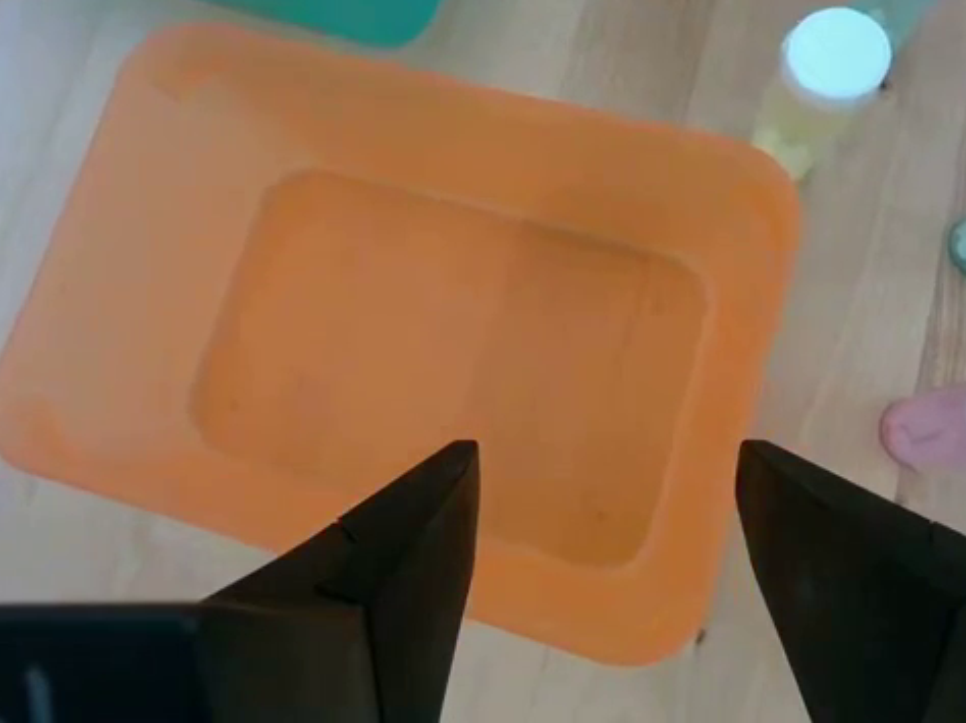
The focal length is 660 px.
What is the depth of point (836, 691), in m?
0.08
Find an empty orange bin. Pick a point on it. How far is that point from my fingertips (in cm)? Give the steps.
Where the fingertips would meet: at (604, 478), depth: about 11.0 cm
Empty orange bin: at (396, 339), depth: about 23.1 cm
Ahead = object depth - fingertip depth = 23.1 - 11.0 = 12.1 cm
Right of the fingertips: about -6.1 cm
Down from the fingertips: about -2.8 cm
Distance = sqrt(ahead^2 + right^2 + down^2) = sqrt(12.1^2 + (-6.1)^2 + (-2.8)^2) = 13.8 cm
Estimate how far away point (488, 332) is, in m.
0.23
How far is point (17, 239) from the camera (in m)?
0.25
